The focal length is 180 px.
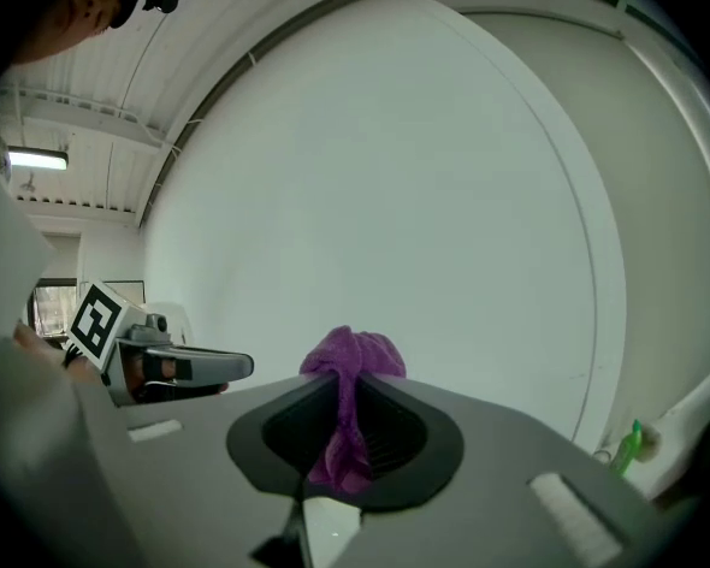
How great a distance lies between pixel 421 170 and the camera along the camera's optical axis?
11.96 inches

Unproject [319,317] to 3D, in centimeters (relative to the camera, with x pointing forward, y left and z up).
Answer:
(40.1, 8.0, -7.4)

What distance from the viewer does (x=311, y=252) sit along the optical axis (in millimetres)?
407

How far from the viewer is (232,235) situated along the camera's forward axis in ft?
1.80

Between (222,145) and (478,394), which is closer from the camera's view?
(478,394)

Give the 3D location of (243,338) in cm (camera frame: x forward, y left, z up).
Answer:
(52.9, 36.4, -17.9)

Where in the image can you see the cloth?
[348,361]

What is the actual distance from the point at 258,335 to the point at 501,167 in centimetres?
70.9

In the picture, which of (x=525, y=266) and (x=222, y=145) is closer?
(x=525, y=266)

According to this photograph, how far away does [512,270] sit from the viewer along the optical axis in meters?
0.25

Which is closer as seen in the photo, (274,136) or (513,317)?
(513,317)

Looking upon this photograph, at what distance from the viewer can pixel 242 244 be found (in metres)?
0.52

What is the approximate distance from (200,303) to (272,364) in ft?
1.70

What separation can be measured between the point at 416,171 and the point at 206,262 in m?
0.82

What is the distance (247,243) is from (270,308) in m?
0.22

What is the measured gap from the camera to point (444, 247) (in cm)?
29.4

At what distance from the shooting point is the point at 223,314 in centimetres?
58.1

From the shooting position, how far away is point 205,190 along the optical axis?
678 millimetres
